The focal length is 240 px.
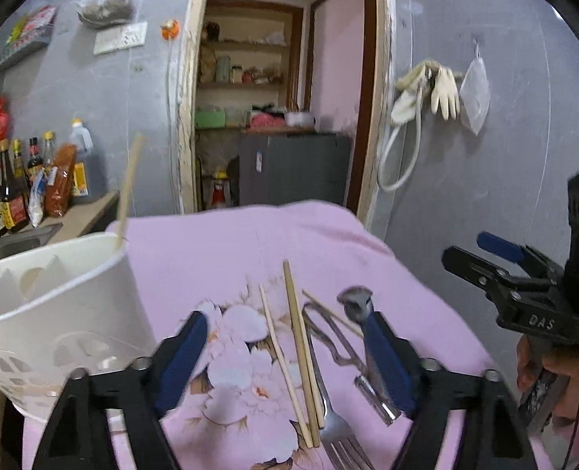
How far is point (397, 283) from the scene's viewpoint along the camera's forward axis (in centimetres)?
30.0

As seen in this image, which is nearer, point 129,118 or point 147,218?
point 147,218

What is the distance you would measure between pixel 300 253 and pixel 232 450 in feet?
0.903

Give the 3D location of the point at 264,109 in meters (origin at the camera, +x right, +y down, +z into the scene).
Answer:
(-0.202, -1.038, 1.802)

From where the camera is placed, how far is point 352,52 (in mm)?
1099

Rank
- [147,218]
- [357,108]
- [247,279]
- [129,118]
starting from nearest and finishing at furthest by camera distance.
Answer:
[247,279] < [147,218] < [129,118] < [357,108]

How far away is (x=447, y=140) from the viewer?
68.2 centimetres

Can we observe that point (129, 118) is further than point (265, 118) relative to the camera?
No

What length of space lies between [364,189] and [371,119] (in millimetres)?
304

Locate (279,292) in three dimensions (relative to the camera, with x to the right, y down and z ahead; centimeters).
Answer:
(-1.2, 6.7, 27.5)

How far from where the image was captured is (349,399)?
6.20 inches

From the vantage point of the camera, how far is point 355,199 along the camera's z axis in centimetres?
105.2

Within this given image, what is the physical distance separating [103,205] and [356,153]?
0.971 metres

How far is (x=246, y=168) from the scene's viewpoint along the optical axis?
4.610ft

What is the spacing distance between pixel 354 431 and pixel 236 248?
0.283 metres

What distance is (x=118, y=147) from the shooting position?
563 millimetres

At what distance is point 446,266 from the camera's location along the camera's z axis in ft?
0.482

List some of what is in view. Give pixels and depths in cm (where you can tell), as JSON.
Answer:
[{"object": "metal spoon", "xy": [358, 305], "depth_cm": 25.1}, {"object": "pink cloth", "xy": [244, 245], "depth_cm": 35.9}, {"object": "white utensil holder", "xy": [51, 312]}, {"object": "metal fork", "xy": [336, 422], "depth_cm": 13.9}]
